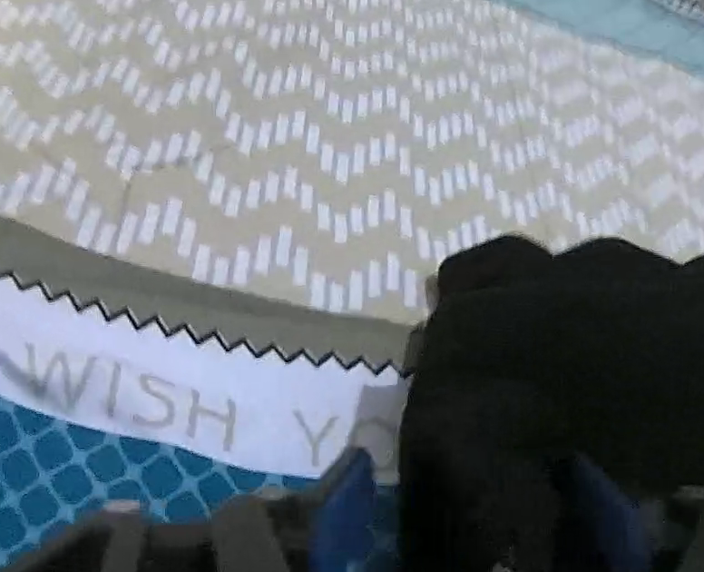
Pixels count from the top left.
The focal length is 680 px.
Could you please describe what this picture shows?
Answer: A close view of layered patterned fabrics, with a dark, lumpy-edged object on the right and blurry gripper parts with blue tips along the bottom.
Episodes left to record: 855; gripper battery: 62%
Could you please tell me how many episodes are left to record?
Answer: 855 episodes
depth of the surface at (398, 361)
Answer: 208 mm
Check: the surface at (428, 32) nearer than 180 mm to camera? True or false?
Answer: false
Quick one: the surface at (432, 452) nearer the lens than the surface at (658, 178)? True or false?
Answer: true
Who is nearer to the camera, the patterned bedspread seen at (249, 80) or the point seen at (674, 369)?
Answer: the point seen at (674, 369)
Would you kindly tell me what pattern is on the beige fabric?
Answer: Zigzag rows of white dashes
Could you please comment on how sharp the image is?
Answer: Somewhat blurry and grainy
